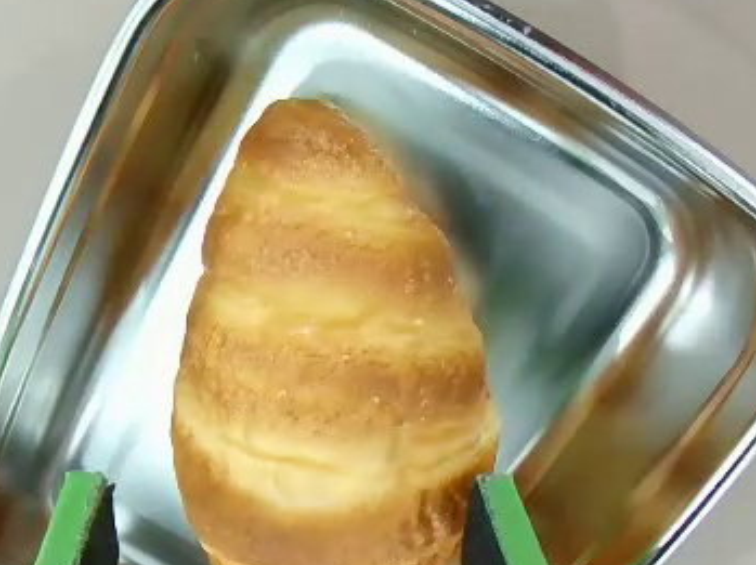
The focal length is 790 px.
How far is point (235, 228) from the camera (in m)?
0.149
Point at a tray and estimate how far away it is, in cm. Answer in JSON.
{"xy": [637, 280], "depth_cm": 16.5}
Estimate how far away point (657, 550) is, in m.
0.126
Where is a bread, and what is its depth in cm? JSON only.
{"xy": [334, 421], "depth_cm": 14.1}
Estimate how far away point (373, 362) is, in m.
0.142
